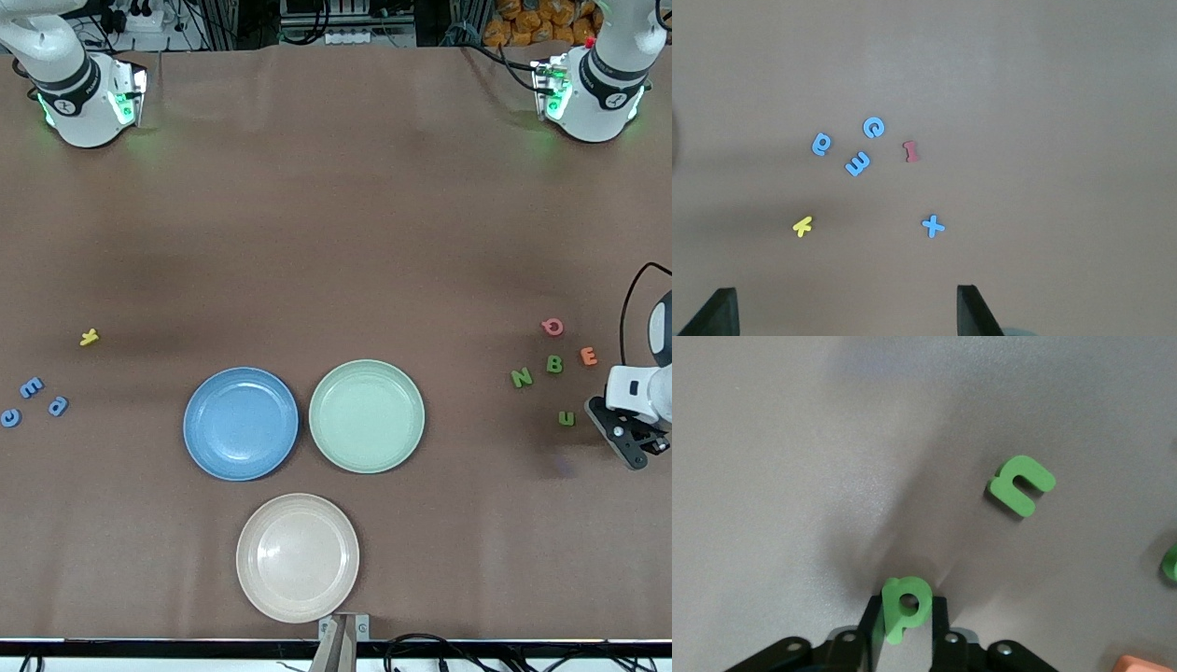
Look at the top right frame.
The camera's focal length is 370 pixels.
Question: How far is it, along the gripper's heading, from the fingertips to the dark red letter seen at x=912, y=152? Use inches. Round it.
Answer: The dark red letter seen at x=912, y=152 is 17 inches ahead.

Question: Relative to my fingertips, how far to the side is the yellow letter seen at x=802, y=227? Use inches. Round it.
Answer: That's 4 inches left.

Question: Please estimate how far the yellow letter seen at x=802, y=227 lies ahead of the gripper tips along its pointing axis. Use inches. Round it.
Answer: Something like 16 inches.

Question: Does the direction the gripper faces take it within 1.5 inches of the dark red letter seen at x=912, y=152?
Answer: no

